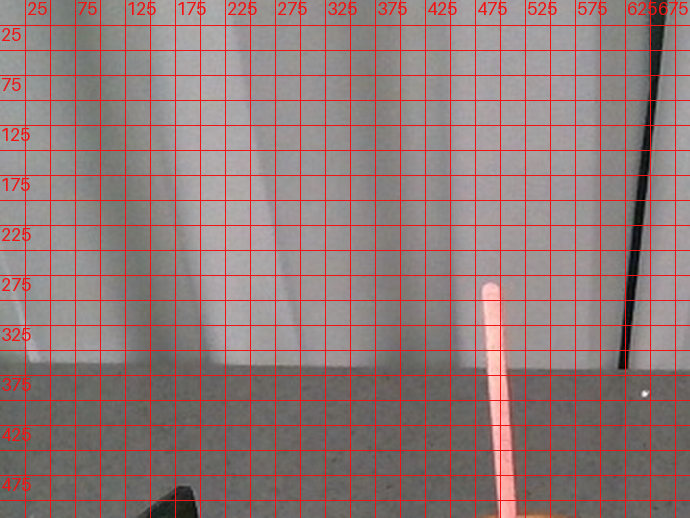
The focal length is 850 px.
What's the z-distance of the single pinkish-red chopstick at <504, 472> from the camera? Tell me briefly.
That's 296 mm.
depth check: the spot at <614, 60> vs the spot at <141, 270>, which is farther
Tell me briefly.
The spot at <141, 270> lies farther out.
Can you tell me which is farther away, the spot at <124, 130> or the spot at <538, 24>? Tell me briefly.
That would be the spot at <124, 130>.
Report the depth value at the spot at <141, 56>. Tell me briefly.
Close to 599 mm.
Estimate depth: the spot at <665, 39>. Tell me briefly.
510 mm.
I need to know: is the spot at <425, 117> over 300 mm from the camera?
Yes
